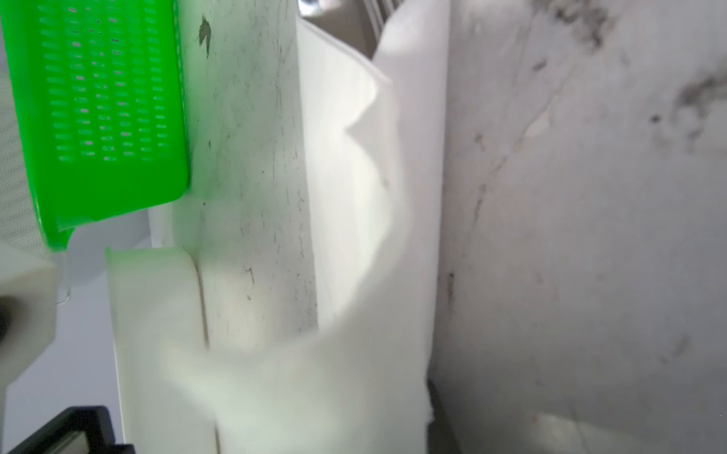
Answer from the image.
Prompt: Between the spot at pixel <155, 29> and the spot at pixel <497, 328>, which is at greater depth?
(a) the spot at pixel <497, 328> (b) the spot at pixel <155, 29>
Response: b

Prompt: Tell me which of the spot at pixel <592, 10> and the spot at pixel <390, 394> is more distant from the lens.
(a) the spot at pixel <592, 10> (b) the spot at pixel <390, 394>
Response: b

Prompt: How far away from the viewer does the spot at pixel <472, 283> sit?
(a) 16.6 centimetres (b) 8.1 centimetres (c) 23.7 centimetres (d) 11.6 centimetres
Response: b

